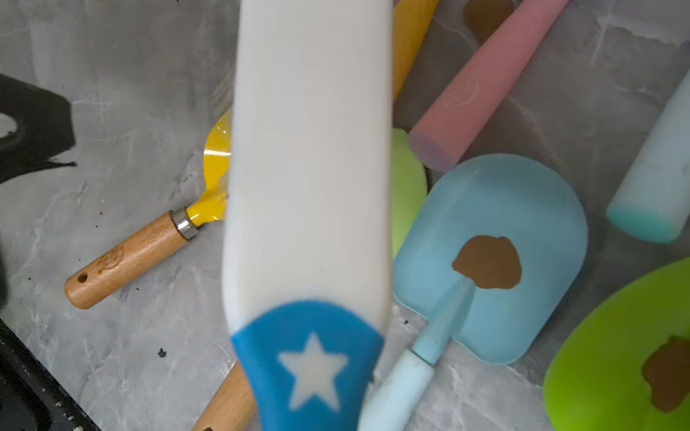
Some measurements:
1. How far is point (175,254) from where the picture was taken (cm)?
It's 28.5 centimetres away.
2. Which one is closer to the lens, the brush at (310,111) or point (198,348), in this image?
The brush at (310,111) is closer to the camera.
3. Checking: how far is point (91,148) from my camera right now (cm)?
About 32.2 centimetres.
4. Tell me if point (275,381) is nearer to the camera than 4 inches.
yes
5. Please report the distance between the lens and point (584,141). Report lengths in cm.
About 22.8 centimetres.
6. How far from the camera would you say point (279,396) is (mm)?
Looks like 76 millimetres.
